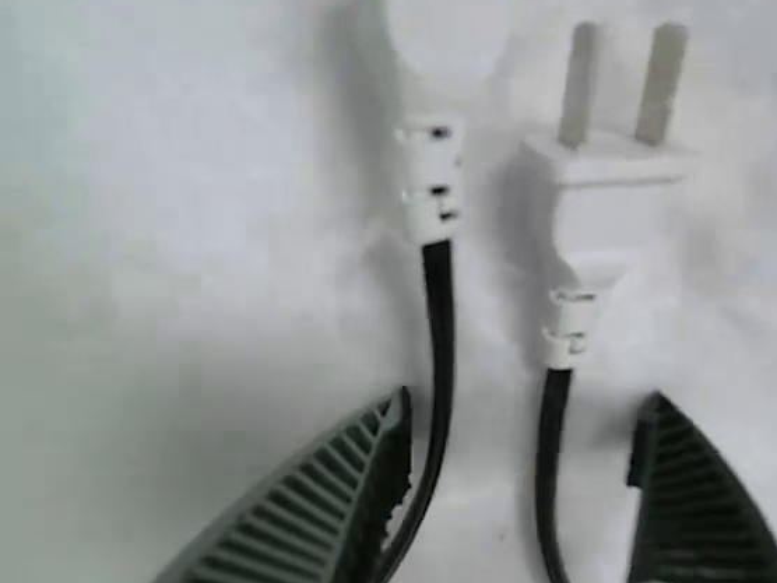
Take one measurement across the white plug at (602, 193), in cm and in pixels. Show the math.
True size ≈ 1.9 cm
Endpoints: (530, 199), (670, 189)
Apparent size = √((670 − 530)² + (199 − 189)²) = 140 px
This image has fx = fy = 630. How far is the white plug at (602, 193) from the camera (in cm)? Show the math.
Depth = focal length × true size / apparent size = 630 × 1.9 / 140 = 8.6 cm
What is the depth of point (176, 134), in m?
0.092
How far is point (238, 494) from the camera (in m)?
0.120
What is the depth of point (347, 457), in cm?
10.2
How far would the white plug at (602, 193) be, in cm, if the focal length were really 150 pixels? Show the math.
Depth = focal length × true size / apparent size = 150 × 1.9 / 140 = 2.0 cm
